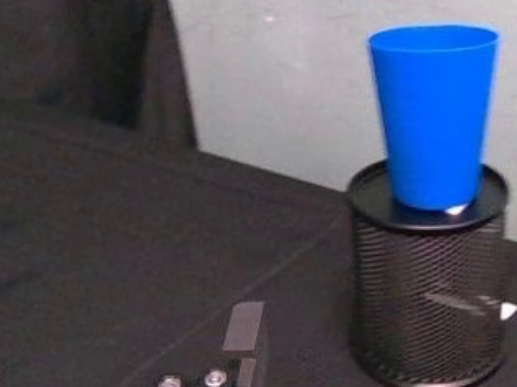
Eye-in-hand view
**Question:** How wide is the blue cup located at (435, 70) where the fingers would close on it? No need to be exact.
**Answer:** Approximately 2in.

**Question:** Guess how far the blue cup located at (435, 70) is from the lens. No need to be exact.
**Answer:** Approximately 11in.

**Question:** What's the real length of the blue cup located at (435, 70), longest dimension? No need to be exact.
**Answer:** Approximately 4in.

